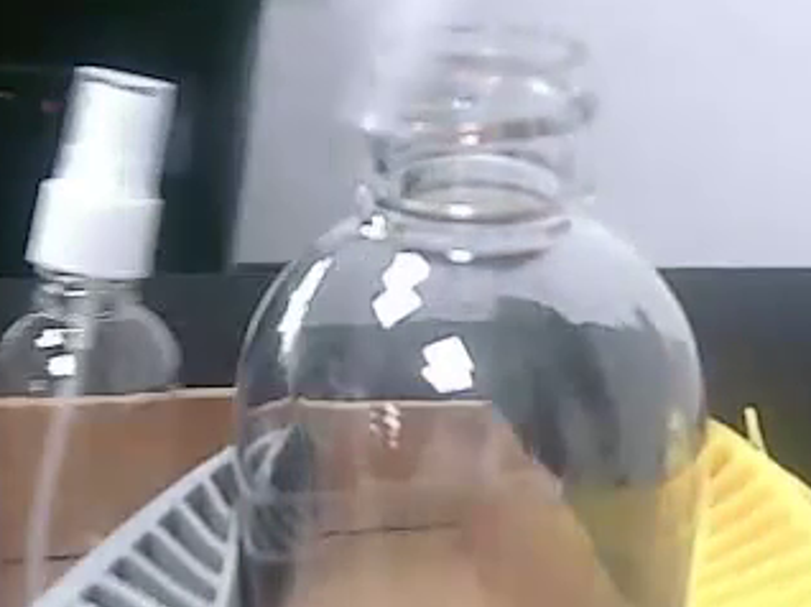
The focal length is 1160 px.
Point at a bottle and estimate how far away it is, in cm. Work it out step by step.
Pixel: (473, 427)
Edge pixels: (241, 453), (698, 446)
Size in the image = sqrt((698 - 241)**2 + (453 - 446)**2) = 457 px
Actual size ~ 4.2 cm
Depth = focal length * actual size / size in the image = 1160 * 4.2 / 457 = 10.7 cm
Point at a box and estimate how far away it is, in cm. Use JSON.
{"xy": [131, 445], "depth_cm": 27.0}
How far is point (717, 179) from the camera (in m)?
1.135
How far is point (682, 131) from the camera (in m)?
1.188
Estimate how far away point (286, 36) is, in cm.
184.0
